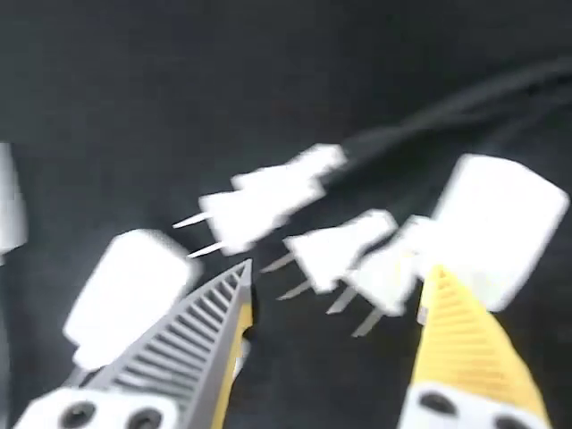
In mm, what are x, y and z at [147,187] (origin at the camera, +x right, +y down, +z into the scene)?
(-59, -10, 185)

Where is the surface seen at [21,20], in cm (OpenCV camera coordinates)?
(-12.4, -9.2, 19.6)

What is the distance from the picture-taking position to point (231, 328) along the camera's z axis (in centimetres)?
10.3

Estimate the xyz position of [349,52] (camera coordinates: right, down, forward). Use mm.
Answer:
(32, -69, 179)

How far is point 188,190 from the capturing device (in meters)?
0.183

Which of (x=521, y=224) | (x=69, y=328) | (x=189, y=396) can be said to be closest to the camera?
(x=189, y=396)

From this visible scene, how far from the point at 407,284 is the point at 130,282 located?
111 millimetres

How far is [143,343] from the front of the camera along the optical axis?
3.60 inches

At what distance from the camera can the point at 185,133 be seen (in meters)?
0.185

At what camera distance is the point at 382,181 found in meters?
0.175

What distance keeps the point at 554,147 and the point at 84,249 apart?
8.18 inches

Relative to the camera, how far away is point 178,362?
0.087 metres

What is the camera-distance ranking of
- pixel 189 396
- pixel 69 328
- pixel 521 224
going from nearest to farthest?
pixel 189 396, pixel 521 224, pixel 69 328

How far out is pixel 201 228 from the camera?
182 millimetres

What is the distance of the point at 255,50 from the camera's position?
18.4cm

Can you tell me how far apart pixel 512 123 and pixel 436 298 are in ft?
0.328

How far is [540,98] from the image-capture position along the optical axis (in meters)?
0.170

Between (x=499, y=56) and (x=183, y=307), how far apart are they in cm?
16.3

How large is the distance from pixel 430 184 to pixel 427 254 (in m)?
0.030

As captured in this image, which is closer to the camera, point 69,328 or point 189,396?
point 189,396

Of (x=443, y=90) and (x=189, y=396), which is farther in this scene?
(x=443, y=90)

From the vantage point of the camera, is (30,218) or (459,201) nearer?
(459,201)

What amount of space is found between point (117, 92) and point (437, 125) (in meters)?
0.144
